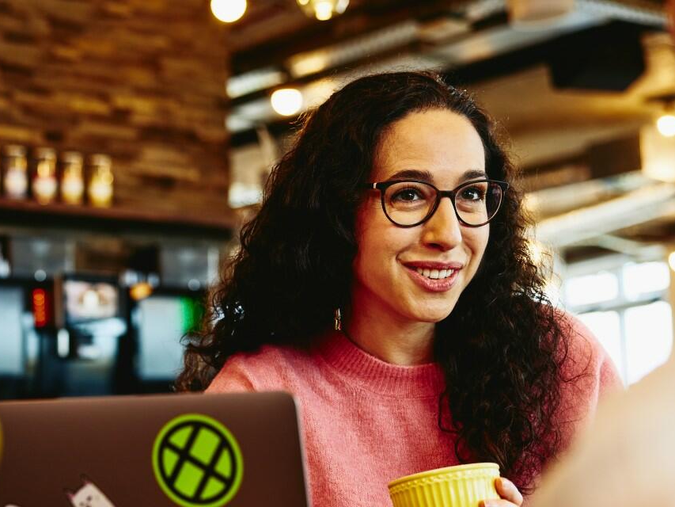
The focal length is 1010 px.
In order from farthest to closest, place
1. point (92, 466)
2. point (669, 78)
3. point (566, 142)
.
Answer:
1. point (566, 142)
2. point (669, 78)
3. point (92, 466)

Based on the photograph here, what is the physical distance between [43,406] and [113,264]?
4.41m

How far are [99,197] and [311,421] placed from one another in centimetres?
360

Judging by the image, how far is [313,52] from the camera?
676 cm

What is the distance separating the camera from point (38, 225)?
4887mm

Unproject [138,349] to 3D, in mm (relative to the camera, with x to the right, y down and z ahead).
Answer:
(-939, 453, 4757)

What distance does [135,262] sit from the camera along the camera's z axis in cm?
515

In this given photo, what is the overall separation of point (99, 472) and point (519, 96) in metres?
7.51

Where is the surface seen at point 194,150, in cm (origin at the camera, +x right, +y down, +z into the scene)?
(-80, -58, 564)

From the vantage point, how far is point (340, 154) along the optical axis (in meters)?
1.69

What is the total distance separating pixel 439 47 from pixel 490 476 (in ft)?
19.5

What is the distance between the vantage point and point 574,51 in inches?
261

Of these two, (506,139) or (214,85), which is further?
(214,85)

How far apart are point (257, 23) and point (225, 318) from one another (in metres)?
5.84

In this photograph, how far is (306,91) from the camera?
7358 millimetres

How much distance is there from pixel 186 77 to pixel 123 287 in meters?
1.46

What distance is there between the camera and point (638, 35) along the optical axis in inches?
259

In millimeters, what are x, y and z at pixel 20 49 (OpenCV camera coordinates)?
(-1594, -1026, 5086)

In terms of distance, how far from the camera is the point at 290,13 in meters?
7.07

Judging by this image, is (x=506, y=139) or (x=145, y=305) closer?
(x=506, y=139)

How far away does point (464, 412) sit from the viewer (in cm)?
159

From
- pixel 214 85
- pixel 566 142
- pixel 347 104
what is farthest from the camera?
pixel 566 142

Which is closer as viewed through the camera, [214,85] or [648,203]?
[214,85]
